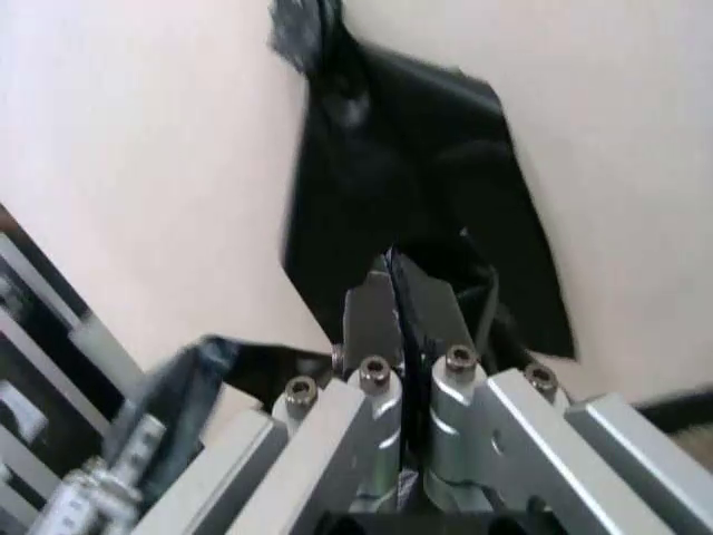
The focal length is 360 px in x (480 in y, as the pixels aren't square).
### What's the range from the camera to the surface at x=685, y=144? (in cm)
37.7

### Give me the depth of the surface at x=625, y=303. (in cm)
46.6

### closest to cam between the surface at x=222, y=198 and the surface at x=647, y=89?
surface at x=647, y=89

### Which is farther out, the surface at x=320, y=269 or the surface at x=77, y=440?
surface at x=77, y=440

